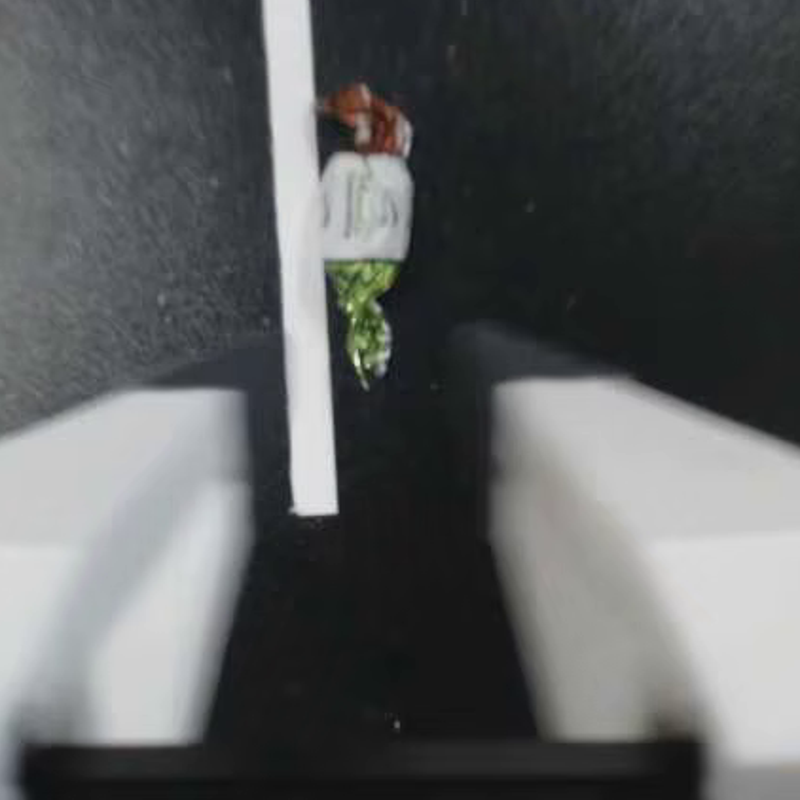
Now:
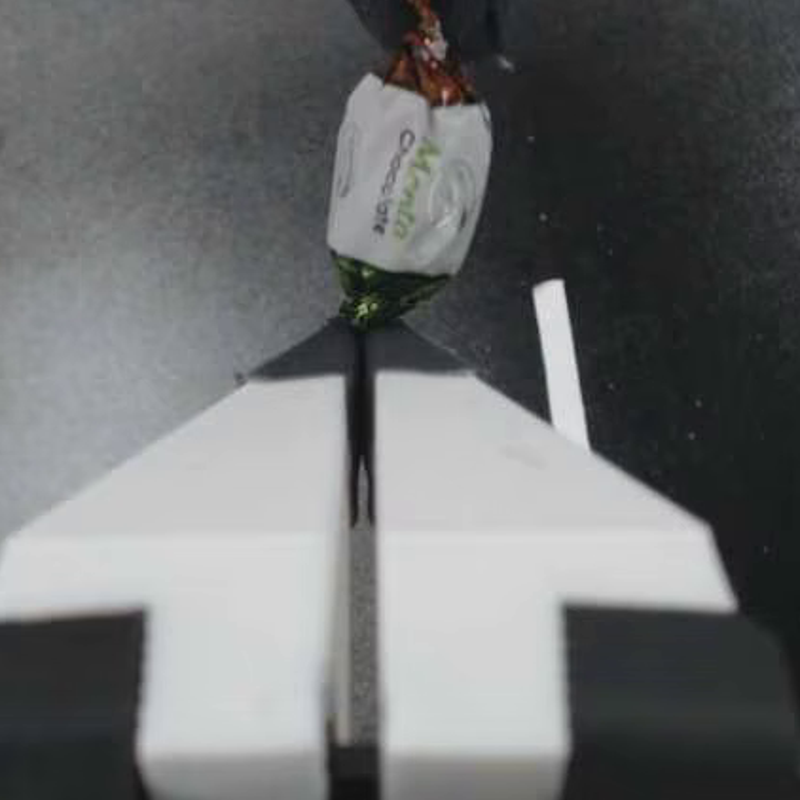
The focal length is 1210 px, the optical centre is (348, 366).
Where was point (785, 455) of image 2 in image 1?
[571, 104]
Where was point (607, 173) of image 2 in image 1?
out of view
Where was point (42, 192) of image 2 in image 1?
out of view
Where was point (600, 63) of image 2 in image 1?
out of view
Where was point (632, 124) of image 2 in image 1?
out of view
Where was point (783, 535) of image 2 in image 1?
[557, 210]
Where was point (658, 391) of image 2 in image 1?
[413, 2]
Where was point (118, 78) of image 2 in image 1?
out of view
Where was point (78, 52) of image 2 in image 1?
out of view
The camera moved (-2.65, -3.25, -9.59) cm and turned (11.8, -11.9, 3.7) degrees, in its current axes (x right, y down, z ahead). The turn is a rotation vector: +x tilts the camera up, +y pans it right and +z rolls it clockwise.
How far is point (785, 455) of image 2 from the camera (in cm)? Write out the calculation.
Same point in image 1: (571, 104)
Lens distortion: small
Without the rotation = (571, 104) rotated by (-11.8, 11.9, -3.7) degrees = (826, 327)
Parallax in y = 327 - 455 = -128 px
Pixels from centre = 327 - 366 = -39 px
Depth = (focal length * move down - pixels from centre * move ahead) / parallax = (1210 * (-3.25) - (-39) * (-9.59)) / (-128) = (-3932.5 - 374.01) / (-128) = -4306.51 / (-128) = 33.6 cm
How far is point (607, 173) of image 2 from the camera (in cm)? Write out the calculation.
Same point in image 1: out of view, so can't triangulate
Estimated depth: about 36.4 cm
